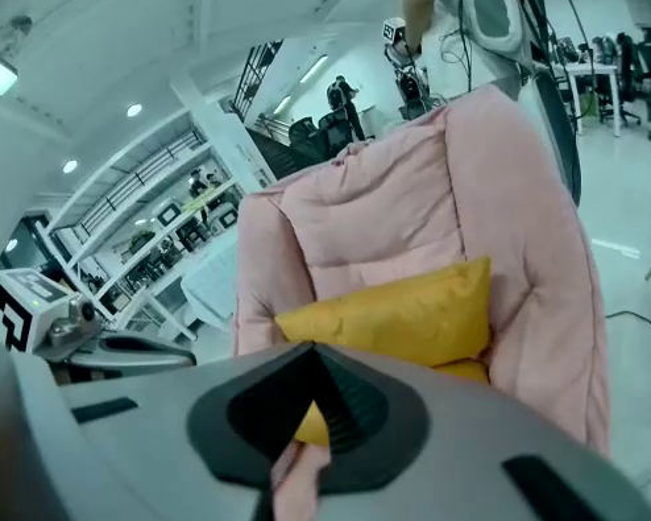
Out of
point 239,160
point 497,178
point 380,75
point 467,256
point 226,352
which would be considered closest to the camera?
point 497,178

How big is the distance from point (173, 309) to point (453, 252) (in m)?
2.77

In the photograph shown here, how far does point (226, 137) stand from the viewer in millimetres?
1722

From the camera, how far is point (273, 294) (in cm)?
41.7

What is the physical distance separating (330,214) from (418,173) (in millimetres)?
176

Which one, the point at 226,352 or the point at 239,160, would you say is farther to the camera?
the point at 239,160

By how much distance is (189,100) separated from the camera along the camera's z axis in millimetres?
1458

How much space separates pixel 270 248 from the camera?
424 mm

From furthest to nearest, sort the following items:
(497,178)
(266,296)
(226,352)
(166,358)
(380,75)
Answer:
(380,75) > (226,352) > (266,296) > (497,178) > (166,358)

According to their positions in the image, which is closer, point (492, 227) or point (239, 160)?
point (492, 227)

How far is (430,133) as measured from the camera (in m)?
0.28

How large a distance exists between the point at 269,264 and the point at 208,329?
1.84 meters

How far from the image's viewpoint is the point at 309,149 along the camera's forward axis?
1580mm

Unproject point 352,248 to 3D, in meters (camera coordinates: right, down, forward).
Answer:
(0.054, -0.023, 0.395)

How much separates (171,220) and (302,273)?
1832 millimetres

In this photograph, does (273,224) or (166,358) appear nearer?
(166,358)

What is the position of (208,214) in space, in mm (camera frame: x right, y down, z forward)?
(-1178, -458, 1803)

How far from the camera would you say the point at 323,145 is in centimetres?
169.3

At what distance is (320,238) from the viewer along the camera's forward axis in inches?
15.99

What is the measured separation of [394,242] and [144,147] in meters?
2.25

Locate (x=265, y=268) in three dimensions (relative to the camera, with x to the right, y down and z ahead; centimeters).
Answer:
(-12.9, 1.8, 41.9)

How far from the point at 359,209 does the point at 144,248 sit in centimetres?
196.7

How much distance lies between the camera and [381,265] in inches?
15.48
